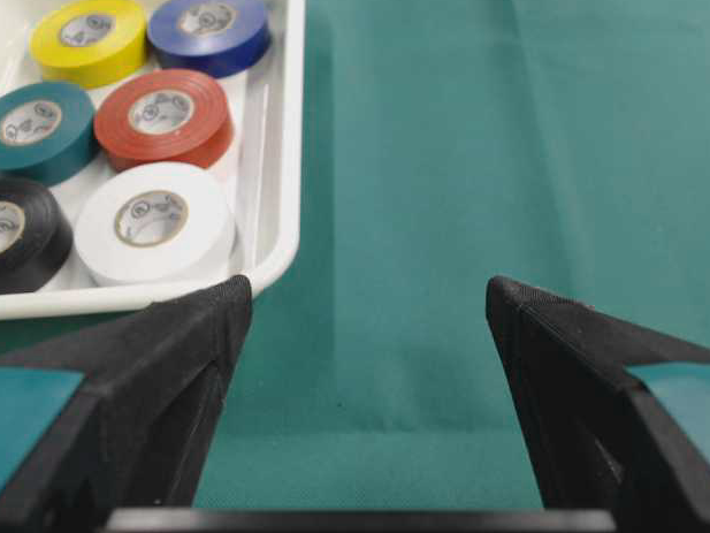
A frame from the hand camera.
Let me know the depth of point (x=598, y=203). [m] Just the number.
0.373
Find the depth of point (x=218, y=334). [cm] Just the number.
14.3
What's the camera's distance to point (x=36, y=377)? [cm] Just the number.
9.8
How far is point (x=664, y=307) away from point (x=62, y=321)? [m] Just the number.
0.282
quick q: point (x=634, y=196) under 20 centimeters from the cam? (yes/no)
No
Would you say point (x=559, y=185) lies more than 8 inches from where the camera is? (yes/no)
Yes
